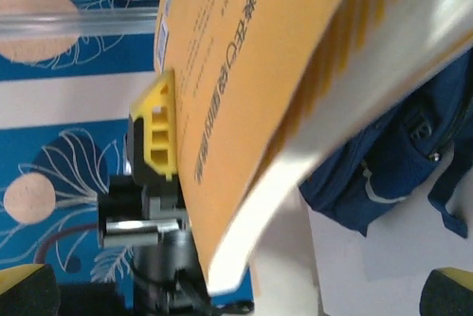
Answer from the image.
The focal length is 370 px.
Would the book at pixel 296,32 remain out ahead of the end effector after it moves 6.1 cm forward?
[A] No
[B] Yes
[A]
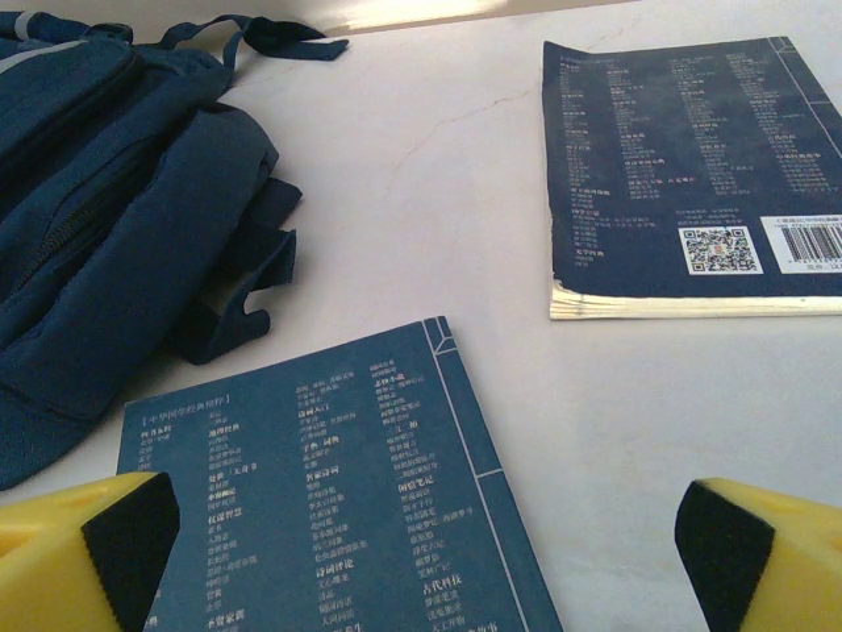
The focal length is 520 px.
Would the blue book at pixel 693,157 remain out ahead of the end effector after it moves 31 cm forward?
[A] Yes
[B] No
[B]
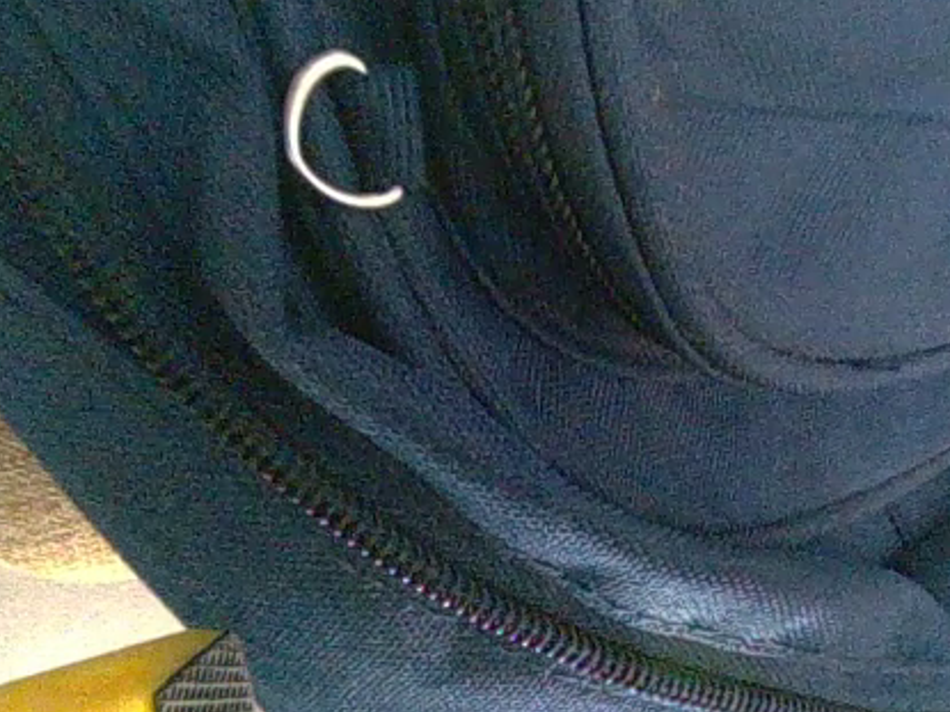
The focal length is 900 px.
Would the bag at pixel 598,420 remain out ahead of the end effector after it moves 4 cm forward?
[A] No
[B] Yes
[A]
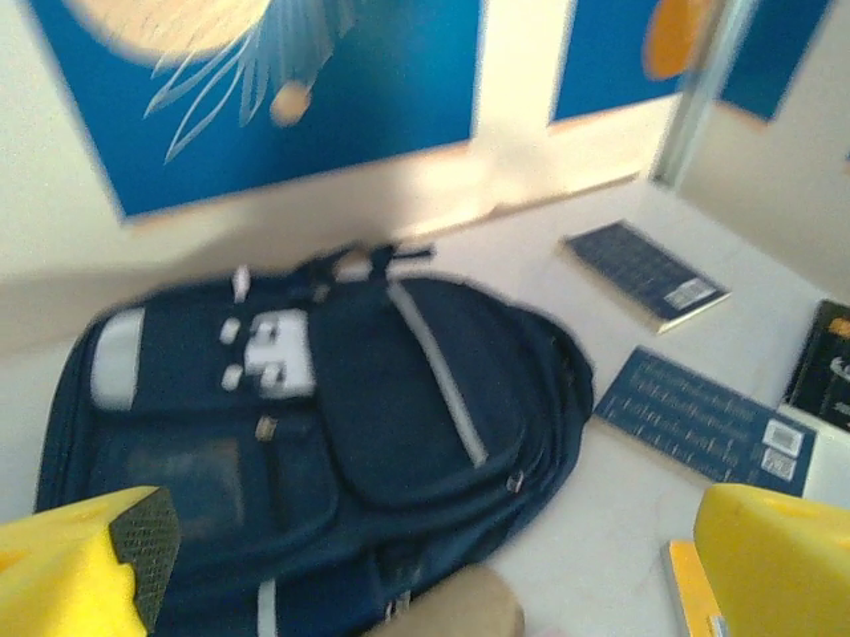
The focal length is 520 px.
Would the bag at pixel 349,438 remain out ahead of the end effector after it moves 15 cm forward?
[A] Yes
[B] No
[A]
